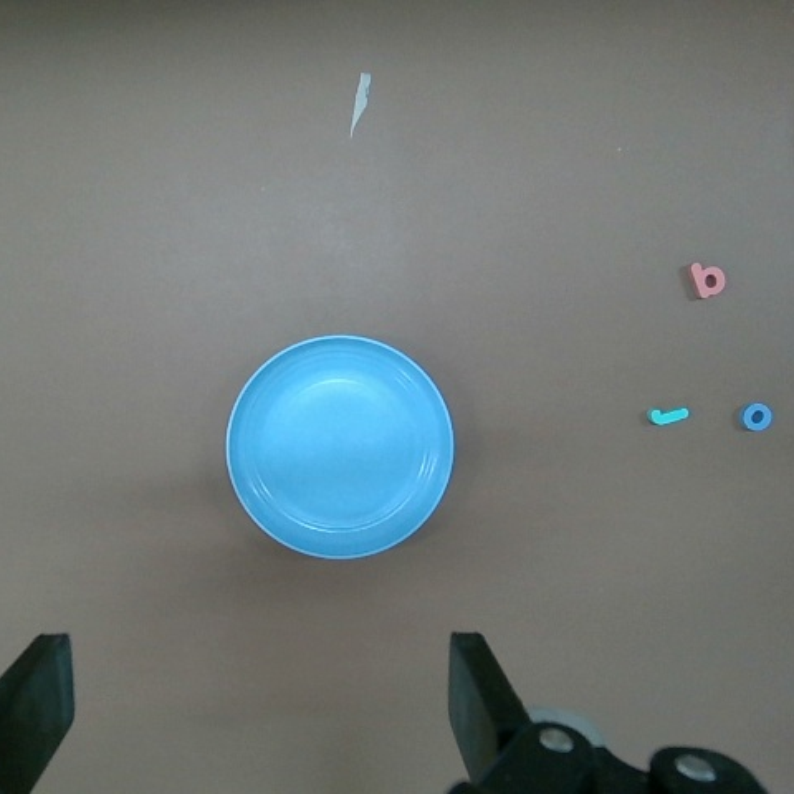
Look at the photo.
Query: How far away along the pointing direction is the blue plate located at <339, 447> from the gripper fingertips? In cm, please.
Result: 41.0
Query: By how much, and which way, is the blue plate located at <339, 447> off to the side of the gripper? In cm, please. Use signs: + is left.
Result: -4.3
